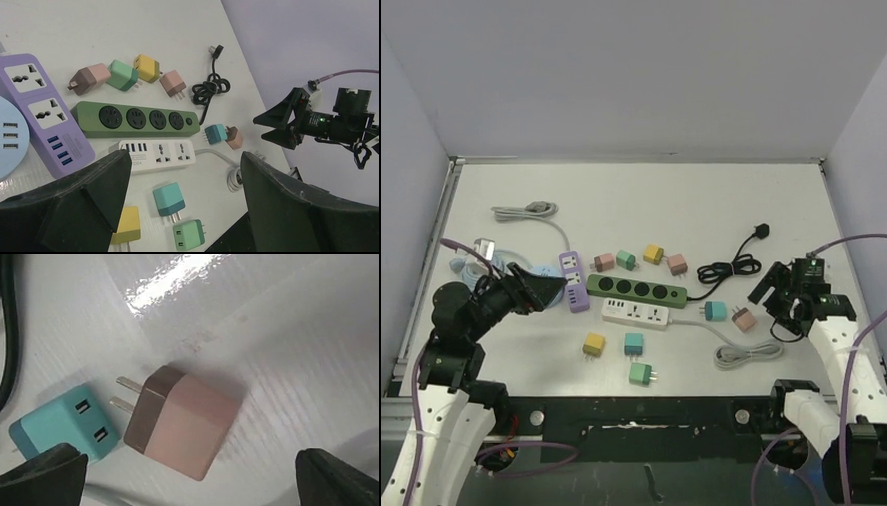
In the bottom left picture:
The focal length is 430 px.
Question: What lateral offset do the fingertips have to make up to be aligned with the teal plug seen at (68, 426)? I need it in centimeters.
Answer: Roughly 6.3 cm to the left.

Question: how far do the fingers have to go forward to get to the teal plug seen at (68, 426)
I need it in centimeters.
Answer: The teal plug seen at (68, 426): 4.9 cm.

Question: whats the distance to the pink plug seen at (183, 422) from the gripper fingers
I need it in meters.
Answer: approx 0.048 m

